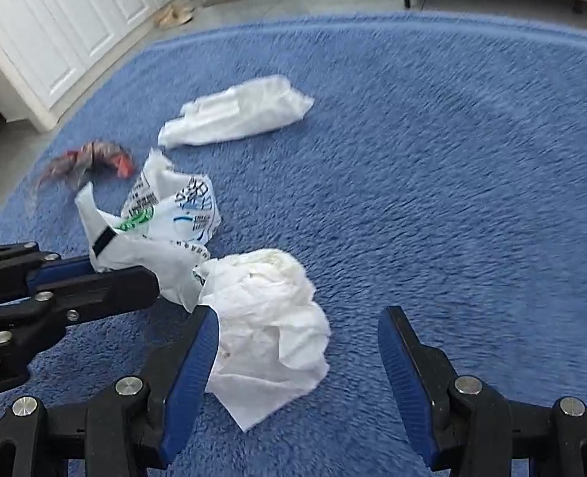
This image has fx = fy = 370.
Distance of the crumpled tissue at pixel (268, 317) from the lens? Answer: It's about 12.9 cm away.
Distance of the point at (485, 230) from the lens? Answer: It's about 14.4 cm away.
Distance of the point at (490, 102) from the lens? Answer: It's about 18.3 cm away.
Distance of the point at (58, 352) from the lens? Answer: It's about 18.2 cm away.
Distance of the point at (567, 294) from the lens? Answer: It's about 11.6 cm away.
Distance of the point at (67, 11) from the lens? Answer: It's about 152.6 cm away.
